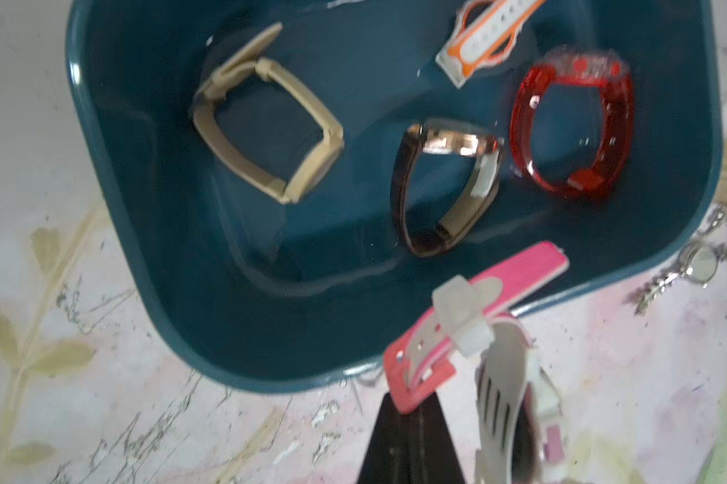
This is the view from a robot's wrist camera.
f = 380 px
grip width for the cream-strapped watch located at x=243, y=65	63 millimeters.
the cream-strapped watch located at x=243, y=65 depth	167 millimeters.
